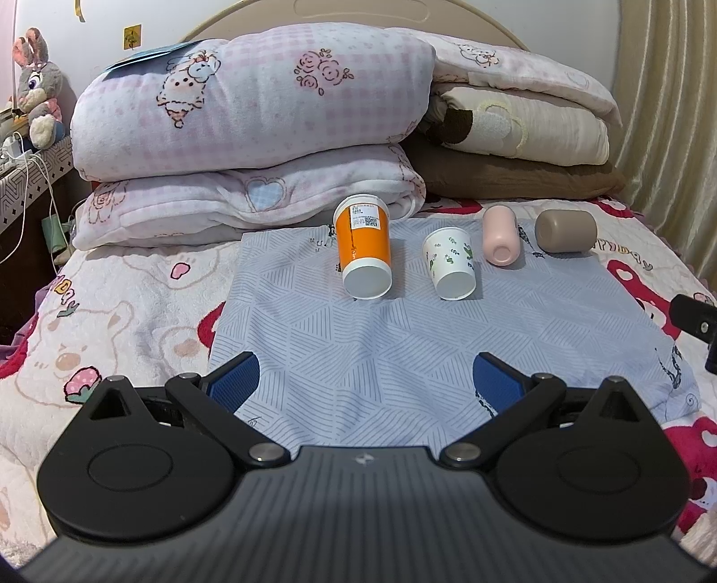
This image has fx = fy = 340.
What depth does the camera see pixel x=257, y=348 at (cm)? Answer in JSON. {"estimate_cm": 35.6}
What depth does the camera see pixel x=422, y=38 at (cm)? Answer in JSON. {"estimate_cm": 56.0}
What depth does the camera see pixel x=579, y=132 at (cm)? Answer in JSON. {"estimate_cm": 62.7}
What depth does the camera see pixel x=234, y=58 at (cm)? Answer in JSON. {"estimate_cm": 40.2}
